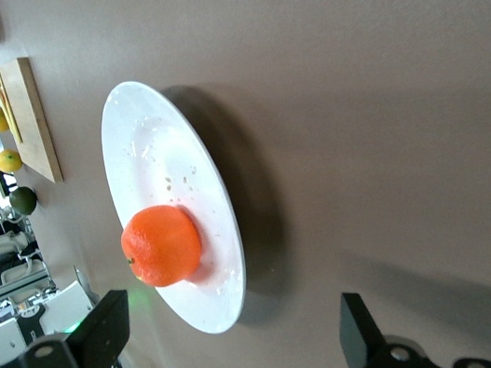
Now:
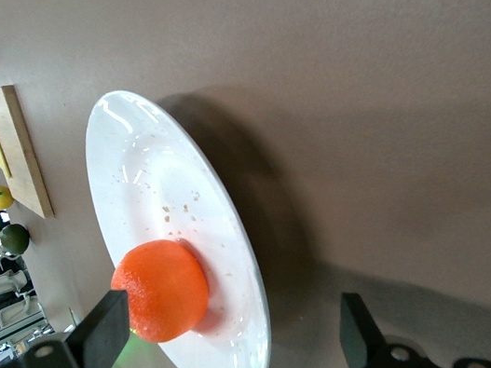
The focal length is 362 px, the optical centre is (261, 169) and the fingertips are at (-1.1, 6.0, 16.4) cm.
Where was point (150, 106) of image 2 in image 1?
[159, 97]
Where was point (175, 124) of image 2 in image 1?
[178, 112]
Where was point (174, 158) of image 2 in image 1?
[177, 138]
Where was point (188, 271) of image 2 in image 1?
[185, 231]
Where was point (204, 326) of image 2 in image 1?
[196, 277]
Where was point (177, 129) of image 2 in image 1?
[179, 117]
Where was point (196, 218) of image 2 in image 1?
[193, 188]
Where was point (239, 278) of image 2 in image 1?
[225, 238]
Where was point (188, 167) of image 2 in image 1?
[188, 146]
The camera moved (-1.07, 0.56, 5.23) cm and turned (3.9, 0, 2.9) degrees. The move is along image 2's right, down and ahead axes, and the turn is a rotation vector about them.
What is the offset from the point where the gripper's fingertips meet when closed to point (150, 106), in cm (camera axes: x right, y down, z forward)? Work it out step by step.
Same point in image 1: (159, 97)
Lens distortion: small
Corrected for the turn = (159, 97) rotated by (-3.9, 0, -2.9) degrees = (157, 127)
Shift in y = 127 - 106 = 21 px
Pixels from centre = 127 - 169 = -42 px
Depth = (focal length × move down - pixels from centre × move ahead) / shift = (362 × 0.56 - (-42) × 5.23) / 21 = (202.72 - (-219.66)) / 21 = 422.38 / 21 = 20.1 cm
Right of the camera = (x - centre x) × depth / focal length = (150 - 261) × 20.1 / 362 = -6.2 cm
Down from the camera = (y - centre y) × depth / focal length = (106 - 169) × 20.1 / 362 = -3.5 cm
From the fingertips = (right, down, depth) - fingertips = (-6.2, -3.5, 20.1) - (-1.1, 6.0, 16.4) = (-5.1, -9.5, 3.7) cm
Between the fingers? no
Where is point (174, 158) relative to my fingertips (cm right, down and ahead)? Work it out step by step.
Same point in image 1: (177, 138)
Lens distortion: small
Corrected for the turn = (177, 138) rotated by (-3.9, 0, -2.9) degrees = (176, 167)
Shift in y = 167 - 158 = 9 px, too small to triangulate
Estimated depth ≈ 25.0 cm
Right of the camera = (x - centre x) × depth / focal length = (174 - 261) × 25.0 / 362 = -6.0 cm
Down from the camera = (y - centre y) × depth / focal length = (158 - 169) × 25.0 / 362 = -0.8 cm
From the fingertips = (right, down, depth) - fingertips = (-6.0, -0.8, 25.0) - (-1.1, 6.0, 16.4) = (-4.9, -6.8, 8.6) cm
Between the fingers? no
